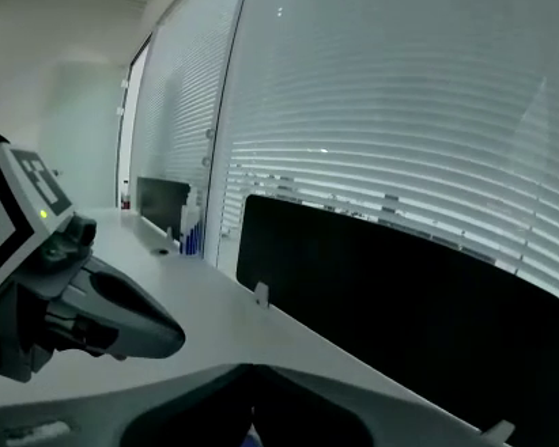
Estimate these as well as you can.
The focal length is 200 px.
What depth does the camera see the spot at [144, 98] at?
1133 millimetres.
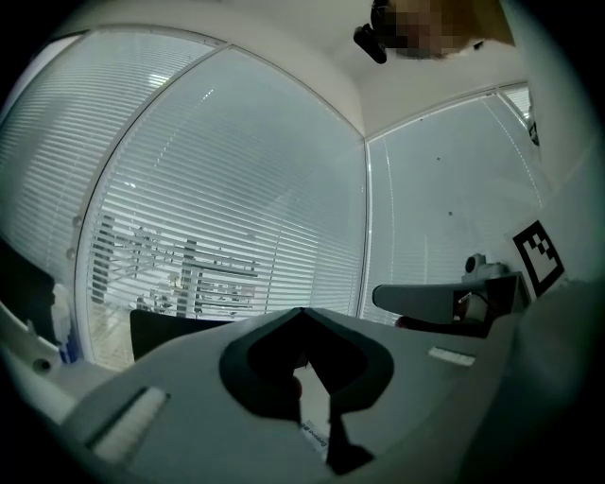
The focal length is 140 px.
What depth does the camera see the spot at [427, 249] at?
572 millimetres.
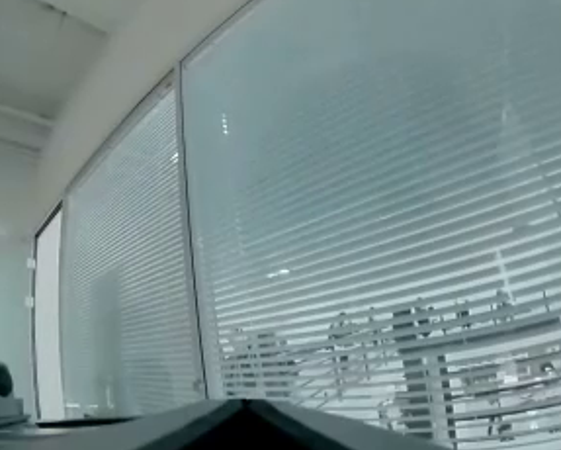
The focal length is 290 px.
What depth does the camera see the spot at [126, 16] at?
1593 millimetres.
